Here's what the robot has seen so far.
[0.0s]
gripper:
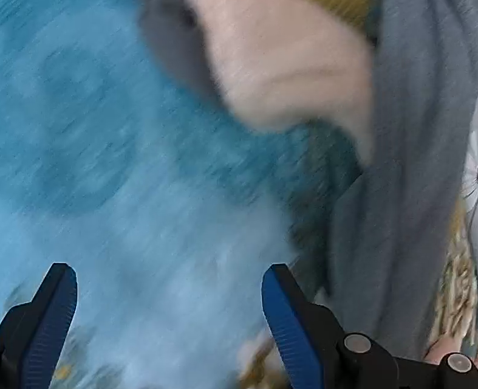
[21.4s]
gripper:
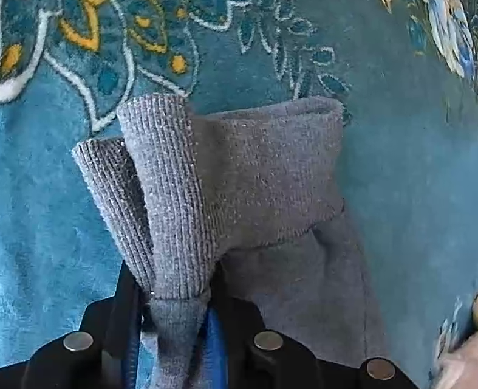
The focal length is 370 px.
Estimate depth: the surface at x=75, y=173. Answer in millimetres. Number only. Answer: 124
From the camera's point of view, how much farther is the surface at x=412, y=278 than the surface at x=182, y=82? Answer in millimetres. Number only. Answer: 139
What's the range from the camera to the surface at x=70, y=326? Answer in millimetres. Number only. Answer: 121
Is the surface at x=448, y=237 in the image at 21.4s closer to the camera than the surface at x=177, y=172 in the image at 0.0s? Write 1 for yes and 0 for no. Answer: 0
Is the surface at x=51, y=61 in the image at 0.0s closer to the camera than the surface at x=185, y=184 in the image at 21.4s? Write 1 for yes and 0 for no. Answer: 0
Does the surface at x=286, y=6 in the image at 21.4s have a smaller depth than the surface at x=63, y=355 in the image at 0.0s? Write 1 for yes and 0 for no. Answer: 0
